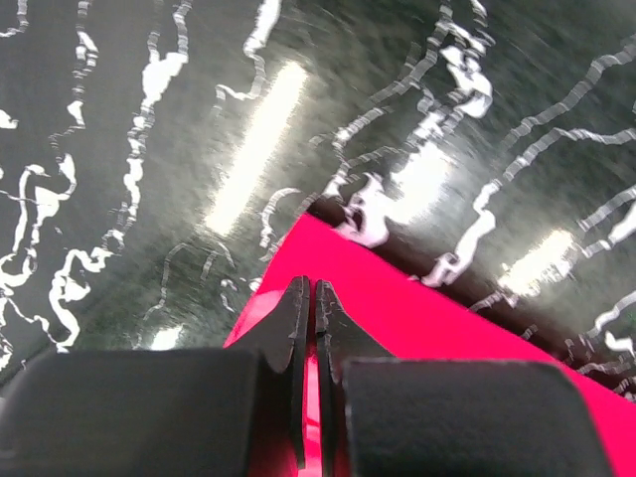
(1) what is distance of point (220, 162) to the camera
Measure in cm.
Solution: The depth is 20.4 centimeters.
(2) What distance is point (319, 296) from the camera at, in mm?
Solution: I'd say 124 millimeters.
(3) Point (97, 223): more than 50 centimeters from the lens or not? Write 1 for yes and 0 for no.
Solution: 0
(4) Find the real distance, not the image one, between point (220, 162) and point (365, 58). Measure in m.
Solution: I get 0.089 meters.
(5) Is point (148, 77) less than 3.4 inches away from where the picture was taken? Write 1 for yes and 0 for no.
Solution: 0
